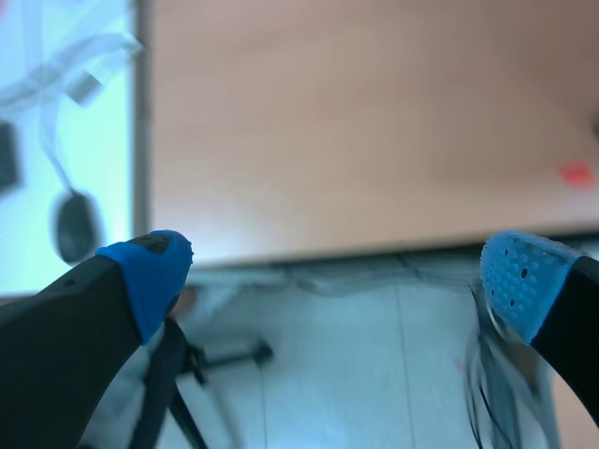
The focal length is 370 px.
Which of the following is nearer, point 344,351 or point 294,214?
point 294,214

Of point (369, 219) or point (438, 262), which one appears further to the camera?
point (438, 262)

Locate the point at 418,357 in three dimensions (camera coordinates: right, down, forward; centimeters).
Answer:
(32.2, 35.1, 101.8)

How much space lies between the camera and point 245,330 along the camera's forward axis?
1208 mm

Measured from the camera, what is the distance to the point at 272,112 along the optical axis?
44.0cm

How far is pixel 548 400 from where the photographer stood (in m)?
0.32

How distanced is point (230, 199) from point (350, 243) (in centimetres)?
15.3

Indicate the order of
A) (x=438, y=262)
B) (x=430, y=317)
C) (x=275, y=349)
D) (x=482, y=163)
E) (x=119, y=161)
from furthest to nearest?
(x=275, y=349)
(x=430, y=317)
(x=438, y=262)
(x=119, y=161)
(x=482, y=163)

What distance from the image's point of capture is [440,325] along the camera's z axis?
3.312ft

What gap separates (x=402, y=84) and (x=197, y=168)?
0.876 feet

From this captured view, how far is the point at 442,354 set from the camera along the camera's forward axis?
1.00m

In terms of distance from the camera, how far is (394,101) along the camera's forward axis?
1.348ft

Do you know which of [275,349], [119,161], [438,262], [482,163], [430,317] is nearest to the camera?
[482,163]

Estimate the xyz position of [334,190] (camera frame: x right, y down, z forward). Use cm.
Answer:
(3.6, -4.7, 42.1)

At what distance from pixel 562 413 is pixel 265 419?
1.00 metres

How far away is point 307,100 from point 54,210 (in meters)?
0.40

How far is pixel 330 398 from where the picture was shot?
108.6 cm

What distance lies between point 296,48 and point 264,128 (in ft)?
0.34

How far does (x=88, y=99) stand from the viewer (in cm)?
53.4

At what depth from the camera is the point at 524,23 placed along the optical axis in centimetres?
37.6

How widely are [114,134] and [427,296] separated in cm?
86.3

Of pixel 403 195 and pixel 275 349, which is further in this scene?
pixel 275 349

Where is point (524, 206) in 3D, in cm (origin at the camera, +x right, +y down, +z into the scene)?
(22.1, -2.5, 36.4)
